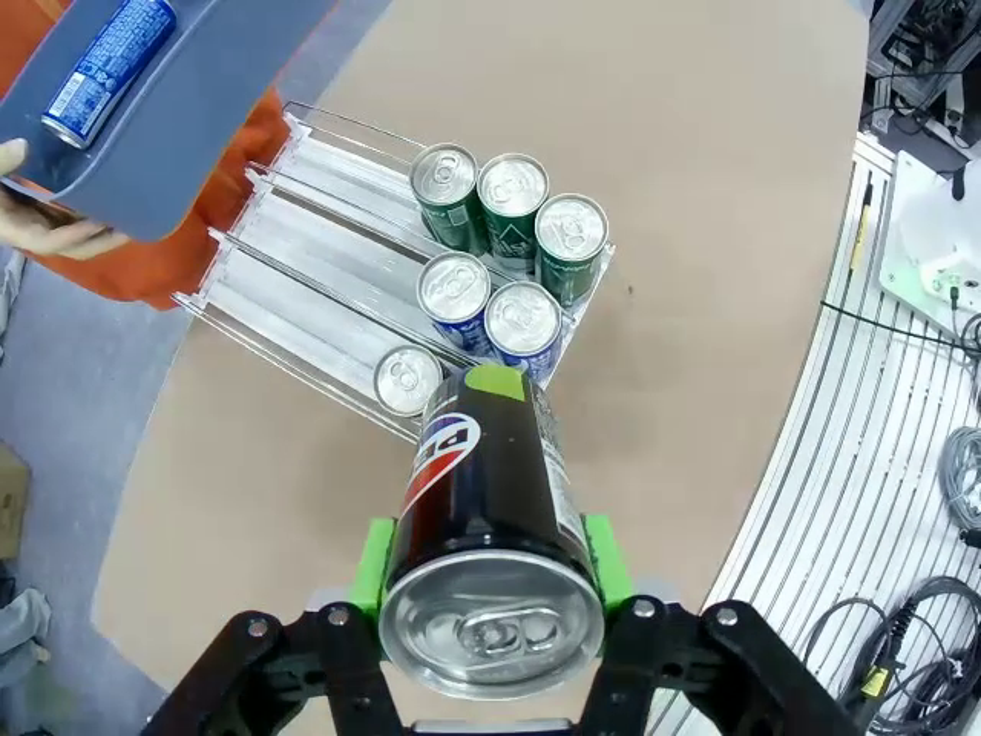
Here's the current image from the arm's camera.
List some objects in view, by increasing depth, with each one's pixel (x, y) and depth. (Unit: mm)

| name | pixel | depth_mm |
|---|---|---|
| silver can | [489, 623] | 109 |
| blue soda can | [137, 29] | 307 |
| blue soda can | [523, 322] | 369 |
| green soda can | [570, 229] | 375 |
| blue soda can | [454, 289] | 376 |
| green soda can | [512, 187] | 383 |
| silver can | [405, 379] | 387 |
| green soda can | [443, 178] | 389 |
| metal wire rack | [316, 275] | 531 |
| white plastic device | [931, 258] | 567 |
| metal wire rack | [848, 502] | 584 |

